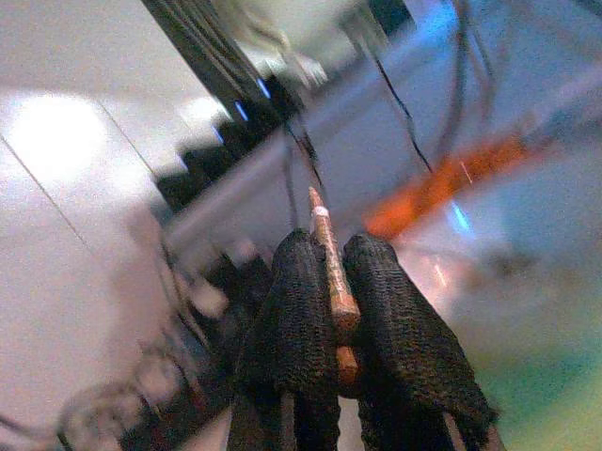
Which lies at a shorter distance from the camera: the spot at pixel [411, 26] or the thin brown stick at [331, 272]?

thin brown stick at [331, 272]

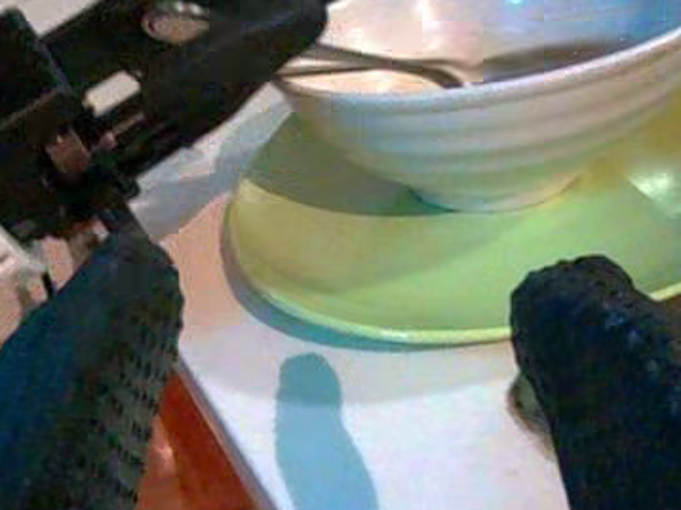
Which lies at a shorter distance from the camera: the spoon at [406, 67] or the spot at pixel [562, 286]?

spot at pixel [562, 286]

